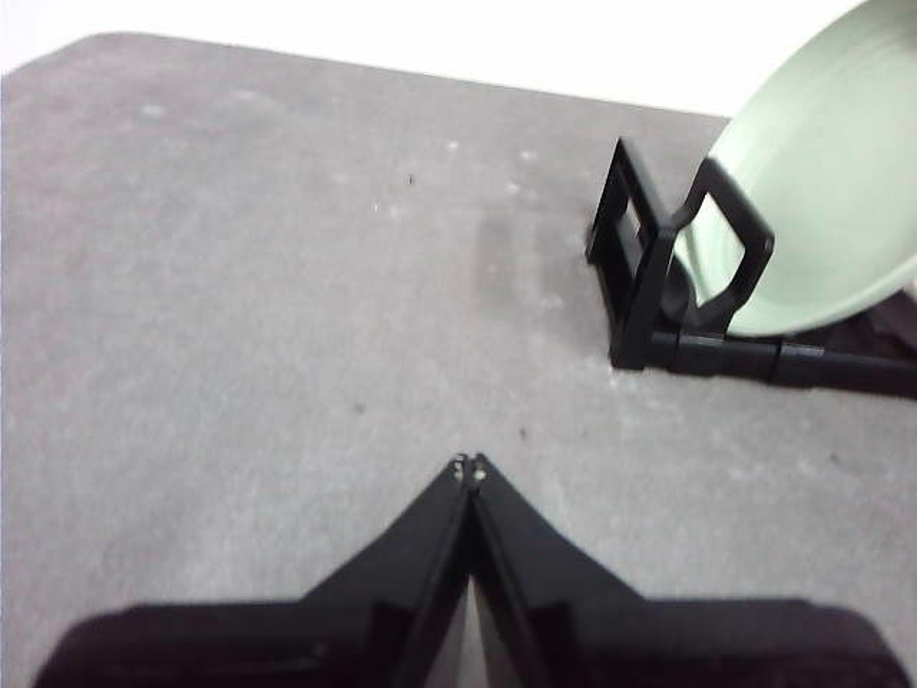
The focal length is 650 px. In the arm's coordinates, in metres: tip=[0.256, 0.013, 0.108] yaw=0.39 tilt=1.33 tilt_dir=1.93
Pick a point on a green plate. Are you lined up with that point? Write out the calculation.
Green plate: at (824, 201)
Where the gripper would land, going straight down: below the picture
Offset right in the picture ≈ 0.190 m
Offset up in the picture ≈ 0.234 m
Picture right, in the arm's axes = (cos(yaw), sin(yaw)) = (cos(0.39), sin(0.39)) = (0.925, 0.380)
Picture up, in the arm's axes = (-sin(yaw), cos(yaw)) = (-0.380, 0.925)
Move = offset right · picture right + offset up · picture up = 0.190 · (0.925, 0.380) + 0.234 · (-0.380, 0.925) = (0.087, 0.289) m
Goal = tip + move = (0.256, 0.013) + (0.087, 0.289) = (0.343, 0.302) m
Distance to move = √(0.087² + 0.289²) = 0.302 m
Lined up (within 0.02 m)? 0.302 ≥ 0.02, so no
